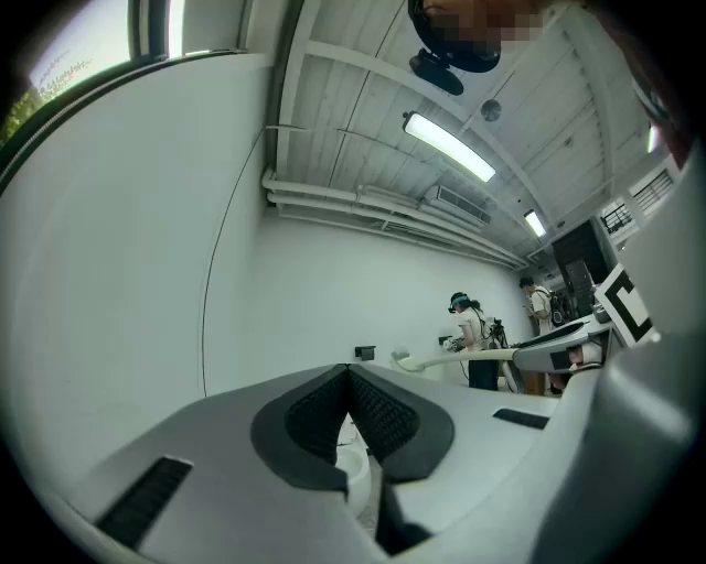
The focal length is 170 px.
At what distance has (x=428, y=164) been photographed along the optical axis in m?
1.481

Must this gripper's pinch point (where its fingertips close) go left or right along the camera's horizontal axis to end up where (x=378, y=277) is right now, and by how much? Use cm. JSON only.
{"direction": "right", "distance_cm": 30.1}

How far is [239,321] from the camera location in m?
1.114

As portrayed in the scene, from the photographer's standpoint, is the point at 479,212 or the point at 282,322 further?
the point at 479,212

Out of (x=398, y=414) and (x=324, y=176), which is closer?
(x=398, y=414)

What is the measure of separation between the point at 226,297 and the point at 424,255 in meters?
2.278

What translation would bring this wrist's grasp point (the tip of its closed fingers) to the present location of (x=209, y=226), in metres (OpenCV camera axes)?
(-0.638, -0.303, 0.479)

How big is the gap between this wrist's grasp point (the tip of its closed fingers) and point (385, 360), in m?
1.561

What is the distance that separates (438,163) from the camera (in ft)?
4.759

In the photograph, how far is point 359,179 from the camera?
5.532ft

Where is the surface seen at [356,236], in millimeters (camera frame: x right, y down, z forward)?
(72, -545, 1927)

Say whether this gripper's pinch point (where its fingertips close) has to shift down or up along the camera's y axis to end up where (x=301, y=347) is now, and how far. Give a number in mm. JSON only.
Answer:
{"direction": "down", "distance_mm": 489}

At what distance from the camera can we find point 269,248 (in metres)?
1.520

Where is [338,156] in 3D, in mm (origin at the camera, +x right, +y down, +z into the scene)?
(-127, -1261, 1438)

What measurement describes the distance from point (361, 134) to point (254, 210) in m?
1.190

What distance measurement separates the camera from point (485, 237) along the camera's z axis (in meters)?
2.541

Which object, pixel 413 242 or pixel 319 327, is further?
pixel 413 242

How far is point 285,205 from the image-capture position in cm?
171.8

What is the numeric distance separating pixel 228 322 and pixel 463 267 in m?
3.128

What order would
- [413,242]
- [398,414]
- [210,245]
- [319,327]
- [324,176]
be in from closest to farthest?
1. [398,414]
2. [210,245]
3. [319,327]
4. [324,176]
5. [413,242]

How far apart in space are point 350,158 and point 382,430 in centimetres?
192.5

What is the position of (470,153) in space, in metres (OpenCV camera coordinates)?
(1.062, -1.145, 1.065)

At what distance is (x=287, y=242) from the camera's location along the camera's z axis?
160.3 cm

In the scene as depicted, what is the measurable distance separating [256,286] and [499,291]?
13.060 ft

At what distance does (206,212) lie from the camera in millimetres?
546

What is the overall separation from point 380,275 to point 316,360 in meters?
1.083

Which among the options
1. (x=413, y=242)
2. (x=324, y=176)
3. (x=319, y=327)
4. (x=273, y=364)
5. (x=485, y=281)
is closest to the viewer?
(x=273, y=364)
